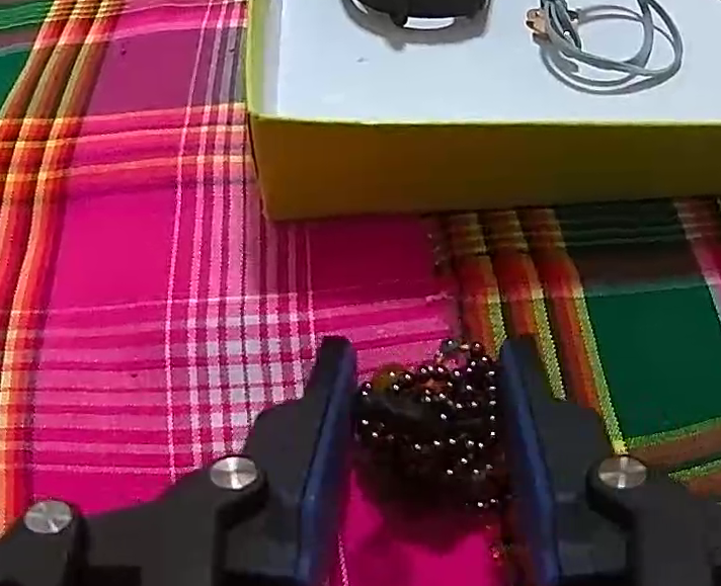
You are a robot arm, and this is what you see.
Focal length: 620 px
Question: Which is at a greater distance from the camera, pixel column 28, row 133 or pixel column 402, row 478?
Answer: pixel column 28, row 133

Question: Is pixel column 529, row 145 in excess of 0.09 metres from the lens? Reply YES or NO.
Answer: YES

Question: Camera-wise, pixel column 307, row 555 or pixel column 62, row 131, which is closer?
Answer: pixel column 307, row 555

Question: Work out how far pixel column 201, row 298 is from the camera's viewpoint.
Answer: 0.141 metres

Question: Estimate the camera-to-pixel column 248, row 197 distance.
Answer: 0.155 metres

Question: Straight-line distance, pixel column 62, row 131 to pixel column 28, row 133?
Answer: 0.012 metres

